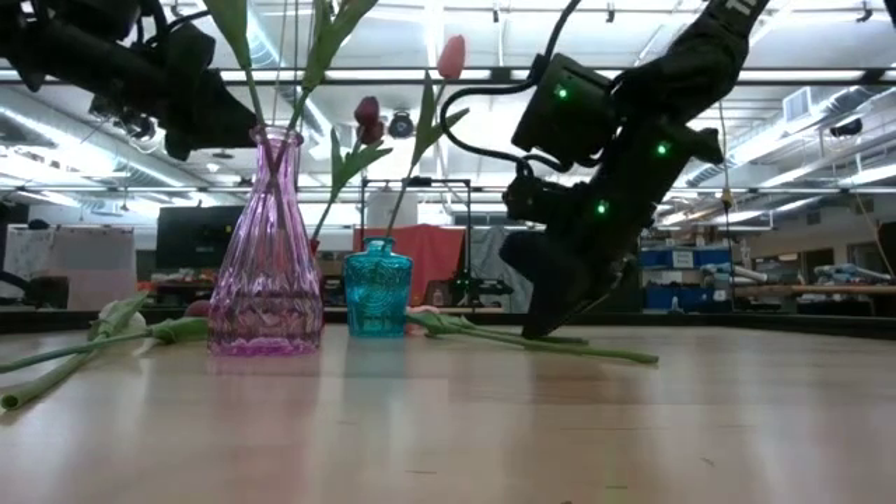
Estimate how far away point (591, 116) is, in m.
0.336
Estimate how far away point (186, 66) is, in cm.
41.3
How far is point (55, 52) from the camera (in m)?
0.423
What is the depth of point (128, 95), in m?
0.455
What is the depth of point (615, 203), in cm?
34.9
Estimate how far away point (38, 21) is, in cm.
46.1
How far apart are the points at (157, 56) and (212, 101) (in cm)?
6.5
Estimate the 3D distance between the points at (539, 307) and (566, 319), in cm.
2.7
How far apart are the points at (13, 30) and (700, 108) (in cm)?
59.3
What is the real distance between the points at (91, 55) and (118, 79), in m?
0.028
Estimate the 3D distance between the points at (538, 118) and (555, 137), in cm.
2.0
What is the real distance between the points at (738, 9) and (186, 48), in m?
0.470
